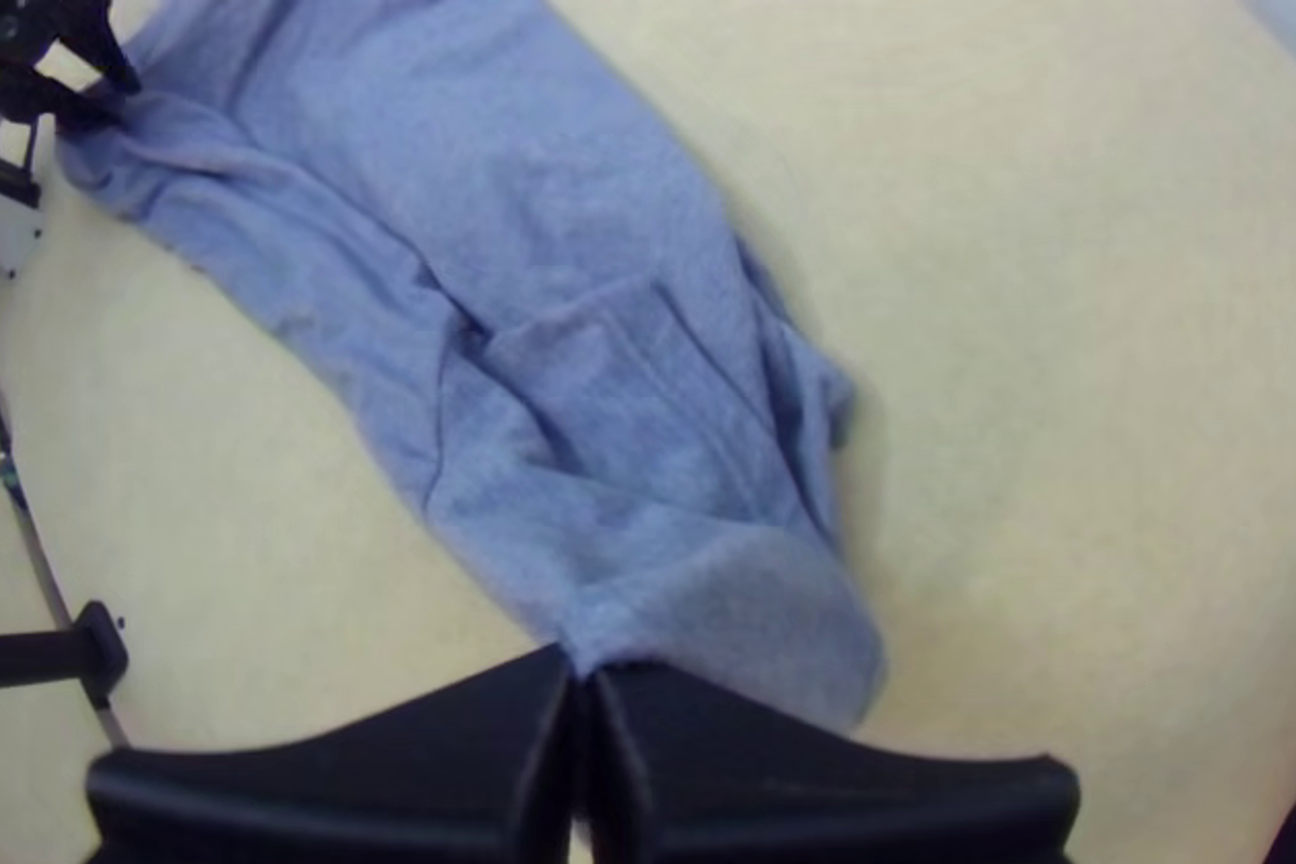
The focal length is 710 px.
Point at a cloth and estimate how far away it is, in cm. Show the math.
Position in the image: (398, 159)
Edges: (392, 482), (698, 171)
Size in pixels = √((698 - 392)² + (482 - 171)²) = 436 px
Actual size ≈ 16.6 cm
Distance = focal length · actual size / size in pixels = 710 · 16.6 / 436 = 27.0 cm
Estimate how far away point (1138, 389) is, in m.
0.212
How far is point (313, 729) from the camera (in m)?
0.284
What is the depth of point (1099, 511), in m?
0.214
